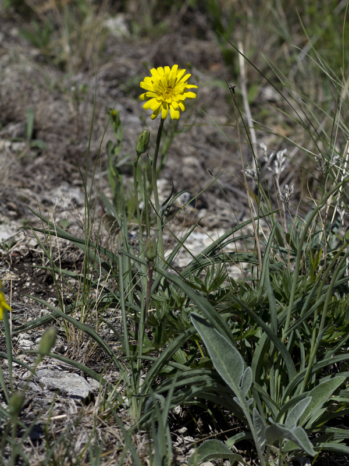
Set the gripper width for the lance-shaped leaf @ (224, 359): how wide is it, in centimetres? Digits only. 1.8
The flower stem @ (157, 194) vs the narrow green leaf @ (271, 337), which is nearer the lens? narrow green leaf
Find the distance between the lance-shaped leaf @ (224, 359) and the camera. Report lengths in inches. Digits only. 16.2
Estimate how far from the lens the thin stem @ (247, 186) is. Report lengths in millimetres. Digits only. 471
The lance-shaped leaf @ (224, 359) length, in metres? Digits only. 0.071
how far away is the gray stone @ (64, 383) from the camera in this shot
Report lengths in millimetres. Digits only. 445
